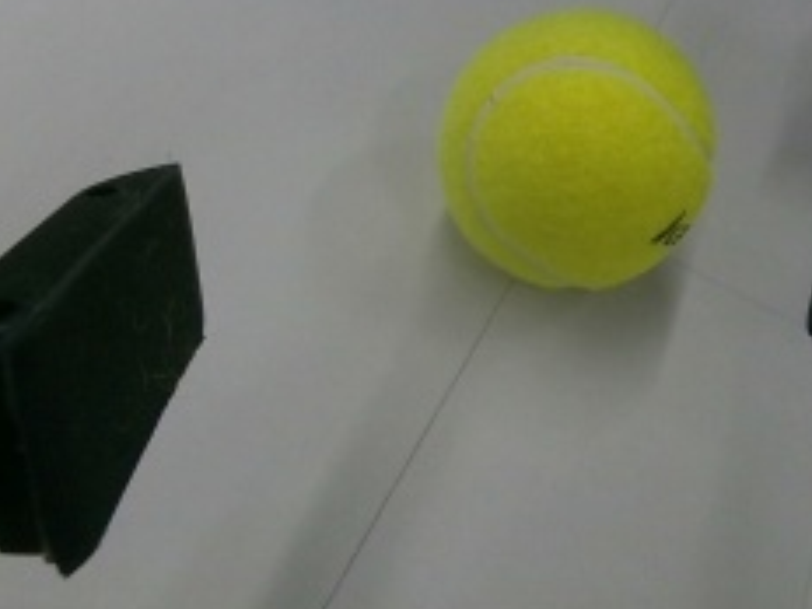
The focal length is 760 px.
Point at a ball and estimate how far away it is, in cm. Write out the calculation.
Pixel: (582, 148)
Endpoints: (577, 8), (577, 288)
Span in the image = 288 - 8 = 280 px
Real span: about 6.2 cm
Depth = focal length * real span / span in the image = 760 * 6.2 / 280 = 16.8 cm
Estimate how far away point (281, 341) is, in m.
0.181
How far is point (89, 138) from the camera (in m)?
0.204
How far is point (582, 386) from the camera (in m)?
0.189
